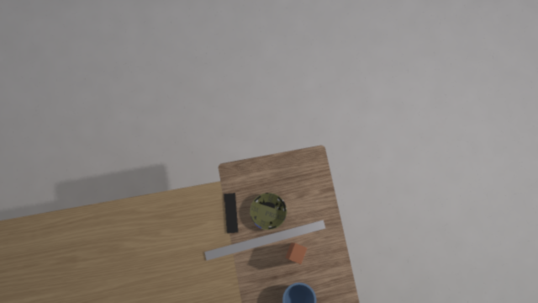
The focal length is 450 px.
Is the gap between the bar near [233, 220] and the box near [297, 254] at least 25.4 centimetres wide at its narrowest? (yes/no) no
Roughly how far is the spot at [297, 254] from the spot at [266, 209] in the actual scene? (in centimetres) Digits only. 14.5
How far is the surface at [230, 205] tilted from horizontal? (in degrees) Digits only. 0
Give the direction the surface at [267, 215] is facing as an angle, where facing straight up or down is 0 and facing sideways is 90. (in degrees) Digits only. 0
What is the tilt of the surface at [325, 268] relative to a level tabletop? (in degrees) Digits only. 0
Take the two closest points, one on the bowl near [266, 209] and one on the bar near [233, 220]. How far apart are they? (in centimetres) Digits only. 3.7
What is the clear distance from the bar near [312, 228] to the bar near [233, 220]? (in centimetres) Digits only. 2.2
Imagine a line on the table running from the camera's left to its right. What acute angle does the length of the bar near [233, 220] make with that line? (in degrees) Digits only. 85
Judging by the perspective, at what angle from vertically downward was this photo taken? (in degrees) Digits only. 11
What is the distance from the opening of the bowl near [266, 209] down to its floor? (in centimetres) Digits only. 2.3
